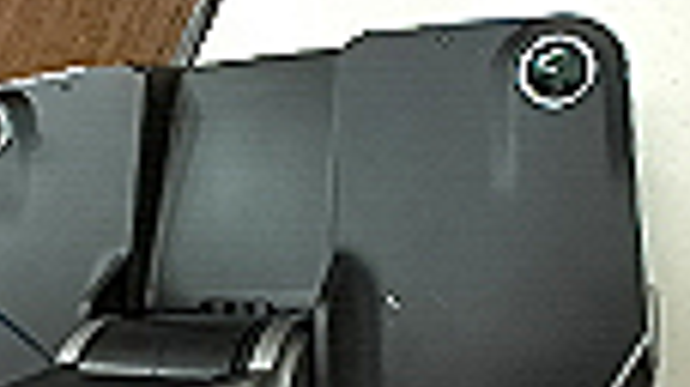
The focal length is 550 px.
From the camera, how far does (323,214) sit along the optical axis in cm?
48.5

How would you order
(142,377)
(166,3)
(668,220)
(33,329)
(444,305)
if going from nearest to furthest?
1. (142,377)
2. (444,305)
3. (33,329)
4. (668,220)
5. (166,3)

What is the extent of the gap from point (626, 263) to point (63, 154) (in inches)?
19.99

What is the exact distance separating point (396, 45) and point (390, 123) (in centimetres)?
6.7

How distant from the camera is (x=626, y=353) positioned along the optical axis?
354mm

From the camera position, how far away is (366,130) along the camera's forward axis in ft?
1.495

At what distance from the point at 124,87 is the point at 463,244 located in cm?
35.6

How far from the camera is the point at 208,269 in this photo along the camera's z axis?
1.678ft

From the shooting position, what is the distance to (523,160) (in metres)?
0.415

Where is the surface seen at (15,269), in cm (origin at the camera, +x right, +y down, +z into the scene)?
(-31.6, 7.3, 53.5)

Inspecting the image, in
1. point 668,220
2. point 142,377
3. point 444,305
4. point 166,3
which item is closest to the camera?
point 142,377

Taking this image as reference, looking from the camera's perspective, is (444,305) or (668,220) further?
(668,220)

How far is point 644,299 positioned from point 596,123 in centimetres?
13.1

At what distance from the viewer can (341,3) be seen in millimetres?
773

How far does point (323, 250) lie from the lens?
0.474 meters

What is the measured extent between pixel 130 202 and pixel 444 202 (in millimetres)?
293

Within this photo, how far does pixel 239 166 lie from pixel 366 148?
0.140 metres

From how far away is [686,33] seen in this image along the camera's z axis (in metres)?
0.660

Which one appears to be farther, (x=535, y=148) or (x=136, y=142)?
(x=136, y=142)

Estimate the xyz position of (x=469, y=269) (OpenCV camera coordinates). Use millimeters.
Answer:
(92, 56, 400)

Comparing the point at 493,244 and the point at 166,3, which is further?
the point at 166,3

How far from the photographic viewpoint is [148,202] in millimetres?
531

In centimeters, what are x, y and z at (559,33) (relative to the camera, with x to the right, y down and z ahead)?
(16.0, -11.9, 40.9)
